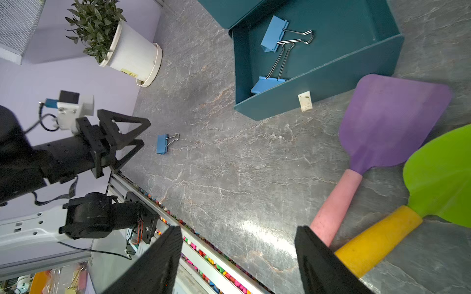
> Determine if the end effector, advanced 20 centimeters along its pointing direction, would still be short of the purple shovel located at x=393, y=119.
No.
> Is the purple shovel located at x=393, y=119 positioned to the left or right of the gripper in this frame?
right
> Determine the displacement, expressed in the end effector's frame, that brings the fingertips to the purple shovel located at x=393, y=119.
Right by 16.1 centimeters, up by 3.2 centimeters, forward by 10.2 centimeters.
